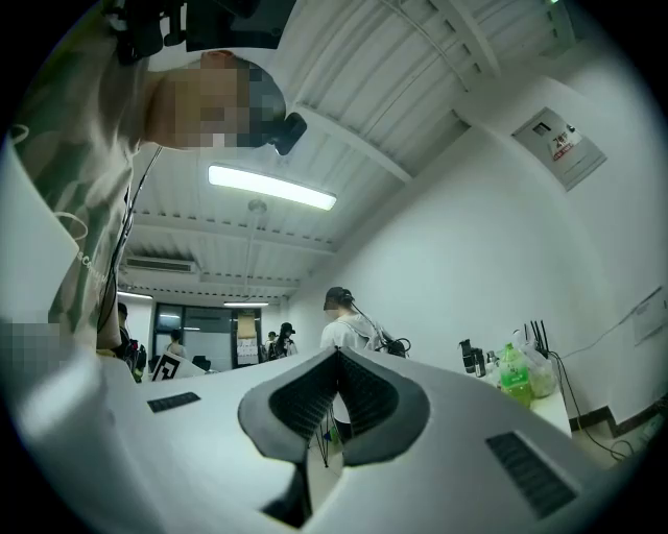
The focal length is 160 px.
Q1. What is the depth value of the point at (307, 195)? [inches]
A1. 54.6 inches

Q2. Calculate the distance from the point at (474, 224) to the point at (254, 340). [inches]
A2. 212.1 inches

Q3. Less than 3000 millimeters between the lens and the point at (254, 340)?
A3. no

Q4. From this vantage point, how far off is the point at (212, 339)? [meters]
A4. 3.671 meters

